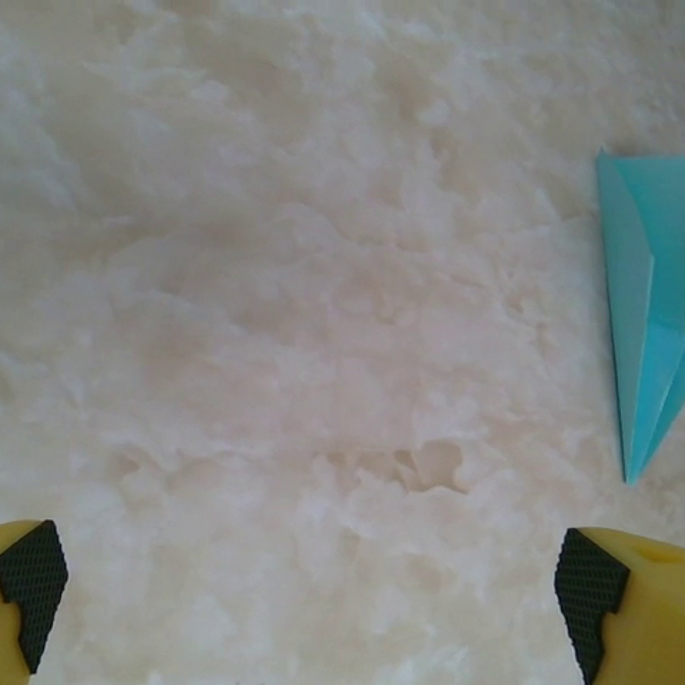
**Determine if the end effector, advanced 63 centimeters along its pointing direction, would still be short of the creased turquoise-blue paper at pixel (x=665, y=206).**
no

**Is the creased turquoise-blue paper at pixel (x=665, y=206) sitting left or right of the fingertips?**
right

